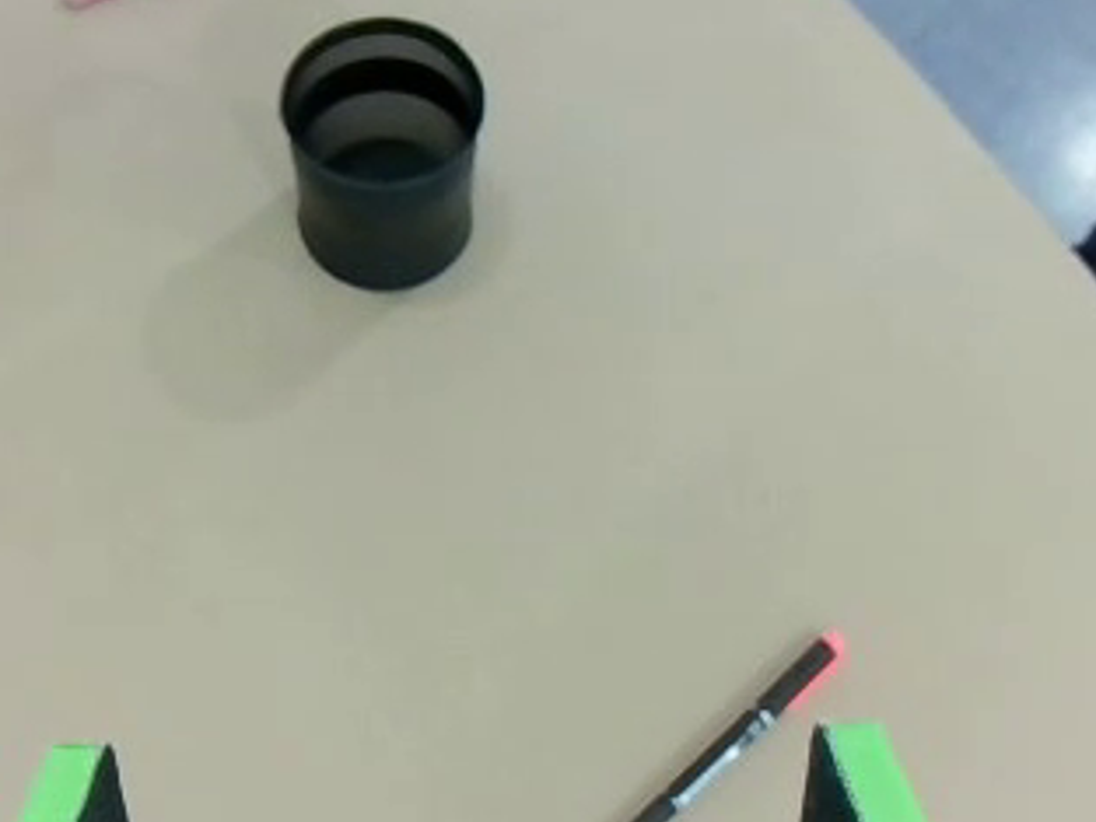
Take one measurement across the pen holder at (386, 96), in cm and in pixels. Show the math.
Real size: about 12.0 cm
Edges: (381, 19), (381, 288)
Apparent size = 288 - 19 = 269 px
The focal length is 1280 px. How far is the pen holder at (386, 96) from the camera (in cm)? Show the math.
Depth = focal length * real size / apparent size = 1280 * 12.0 / 269 = 57.1 cm
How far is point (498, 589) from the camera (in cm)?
53.6
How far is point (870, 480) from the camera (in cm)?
55.7
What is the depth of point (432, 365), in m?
0.570
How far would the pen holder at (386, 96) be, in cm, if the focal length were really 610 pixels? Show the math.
Depth = focal length * real size / apparent size = 610 * 12.0 / 269 = 27.2 cm
